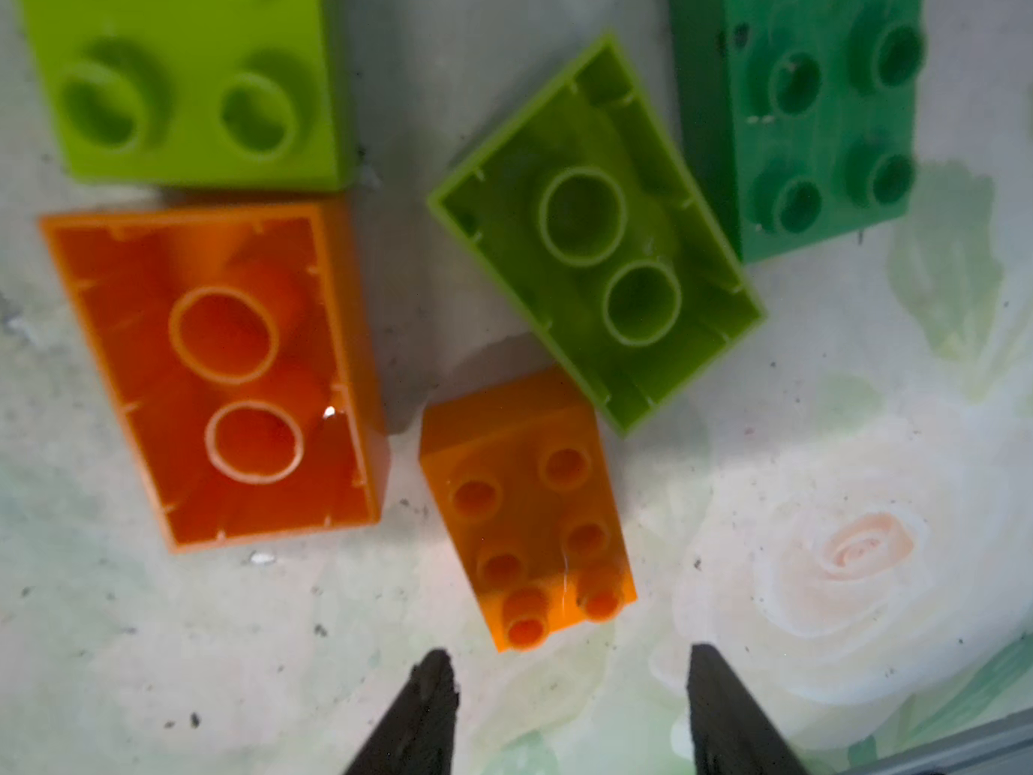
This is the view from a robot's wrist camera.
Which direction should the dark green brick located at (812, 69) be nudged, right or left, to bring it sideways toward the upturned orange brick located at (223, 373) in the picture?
left
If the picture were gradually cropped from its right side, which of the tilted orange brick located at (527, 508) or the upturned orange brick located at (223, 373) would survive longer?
the upturned orange brick
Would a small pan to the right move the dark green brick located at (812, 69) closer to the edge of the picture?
no
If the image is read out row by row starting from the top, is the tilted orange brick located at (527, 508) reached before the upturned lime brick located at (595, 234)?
no
